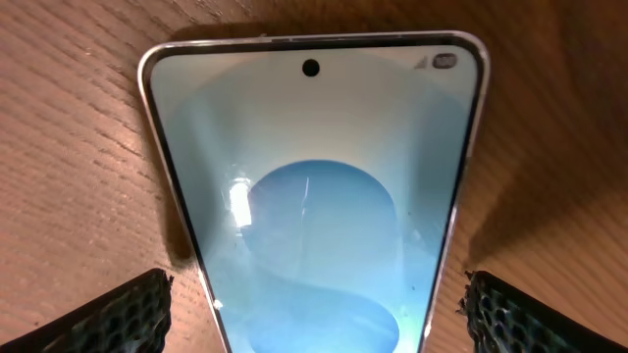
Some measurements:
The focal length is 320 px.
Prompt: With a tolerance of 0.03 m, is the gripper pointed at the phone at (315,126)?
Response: no

